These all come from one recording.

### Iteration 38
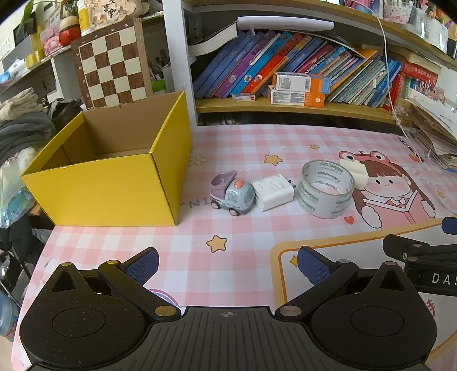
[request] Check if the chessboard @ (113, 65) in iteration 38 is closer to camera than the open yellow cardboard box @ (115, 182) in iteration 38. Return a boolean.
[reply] false

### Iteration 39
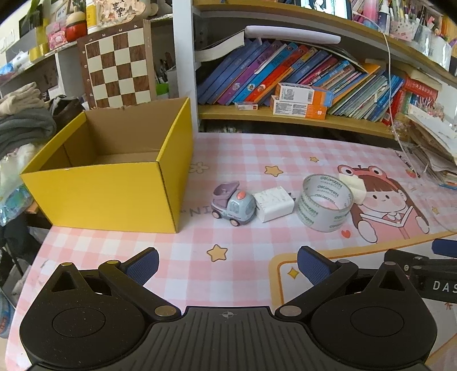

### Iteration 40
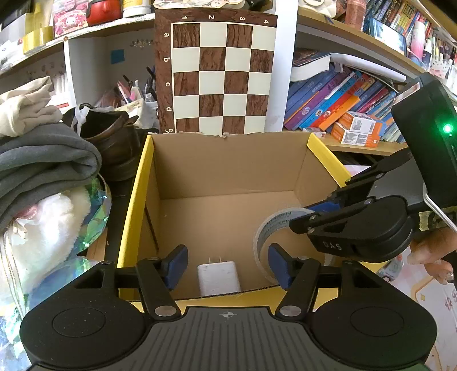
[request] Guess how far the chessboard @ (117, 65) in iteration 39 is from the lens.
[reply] 30.2cm or so.
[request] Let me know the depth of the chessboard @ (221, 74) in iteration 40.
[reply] The depth is 22.9cm.
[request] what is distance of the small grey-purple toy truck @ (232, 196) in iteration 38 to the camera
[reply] The small grey-purple toy truck @ (232, 196) in iteration 38 sits about 27.5cm away.
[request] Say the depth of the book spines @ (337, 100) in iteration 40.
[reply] I'd say 45.5cm.
